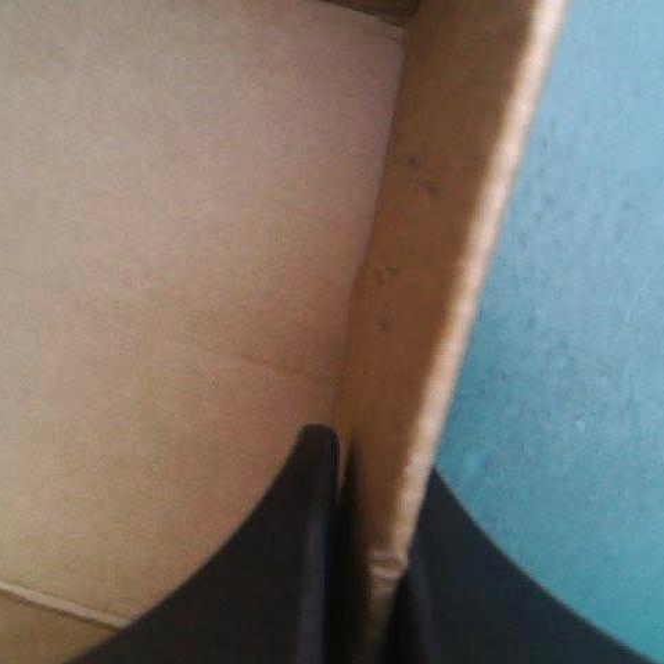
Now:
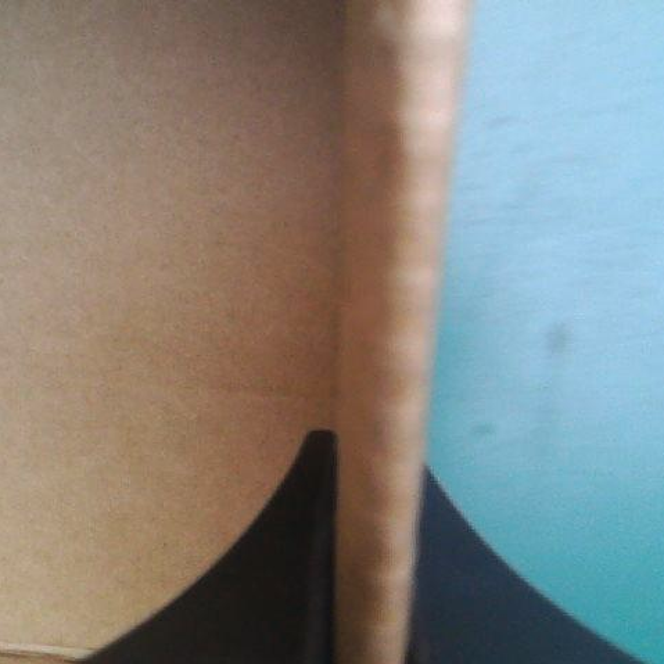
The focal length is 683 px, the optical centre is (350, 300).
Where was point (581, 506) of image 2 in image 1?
out of view
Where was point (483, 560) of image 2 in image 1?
on the gripper
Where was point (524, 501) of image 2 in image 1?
out of view
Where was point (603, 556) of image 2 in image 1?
out of view
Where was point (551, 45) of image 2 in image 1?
out of view
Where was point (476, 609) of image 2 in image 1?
on the gripper
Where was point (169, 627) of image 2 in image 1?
on the gripper
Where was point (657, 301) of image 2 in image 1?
out of view
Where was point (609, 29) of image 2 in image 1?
out of view
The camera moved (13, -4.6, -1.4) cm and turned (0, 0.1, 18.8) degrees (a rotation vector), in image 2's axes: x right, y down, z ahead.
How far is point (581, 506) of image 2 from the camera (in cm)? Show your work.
In image 1: out of view, so can't triangulate
Estimated depth ≈ 23.6 cm
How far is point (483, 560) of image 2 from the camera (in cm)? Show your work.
In image 1: it moves with the camera, so can't triangulate
Estimated depth ≈ 8.0 cm
